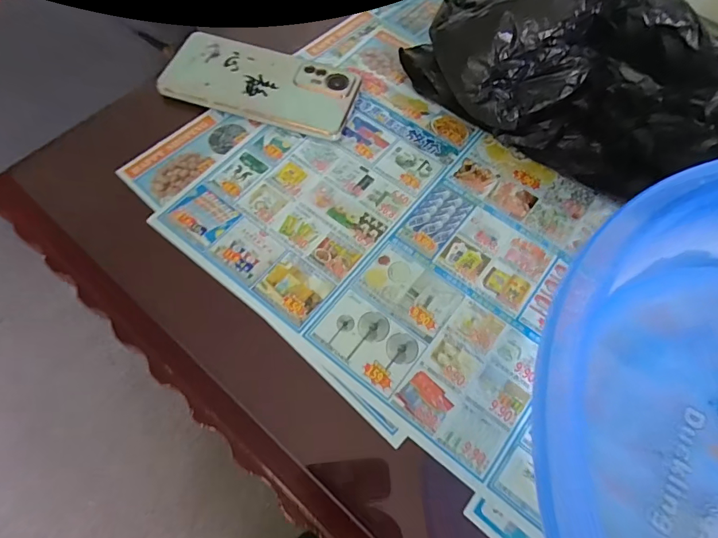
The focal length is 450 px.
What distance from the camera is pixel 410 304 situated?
314mm

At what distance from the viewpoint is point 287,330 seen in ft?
0.978

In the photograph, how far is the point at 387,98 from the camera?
0.401 metres

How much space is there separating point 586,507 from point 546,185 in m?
0.232

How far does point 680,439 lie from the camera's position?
265 mm

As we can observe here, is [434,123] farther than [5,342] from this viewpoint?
No

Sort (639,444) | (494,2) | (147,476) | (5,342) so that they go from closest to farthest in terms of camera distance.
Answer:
(639,444) < (494,2) < (147,476) < (5,342)

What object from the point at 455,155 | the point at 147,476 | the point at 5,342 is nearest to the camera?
the point at 455,155

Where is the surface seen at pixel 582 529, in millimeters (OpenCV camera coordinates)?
(118, 138, 242)

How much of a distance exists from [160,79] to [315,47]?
146 mm

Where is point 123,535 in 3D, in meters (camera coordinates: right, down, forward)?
(-0.469, 0.530, 0.866)

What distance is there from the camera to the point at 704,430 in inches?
10.50

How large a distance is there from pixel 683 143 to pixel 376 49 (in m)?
0.269

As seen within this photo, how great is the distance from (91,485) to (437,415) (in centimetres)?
92.1

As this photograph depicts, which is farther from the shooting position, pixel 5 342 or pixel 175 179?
pixel 5 342

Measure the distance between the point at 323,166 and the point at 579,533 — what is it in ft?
0.965

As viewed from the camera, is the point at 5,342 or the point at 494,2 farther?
the point at 5,342

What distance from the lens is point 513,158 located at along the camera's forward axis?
1.238 feet

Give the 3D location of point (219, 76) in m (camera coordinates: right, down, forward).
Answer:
(-0.121, -0.166, 0.379)

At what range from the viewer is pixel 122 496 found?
2.915 ft

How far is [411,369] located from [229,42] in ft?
1.074

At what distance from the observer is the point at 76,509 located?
879 mm

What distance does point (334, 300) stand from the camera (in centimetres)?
31.1
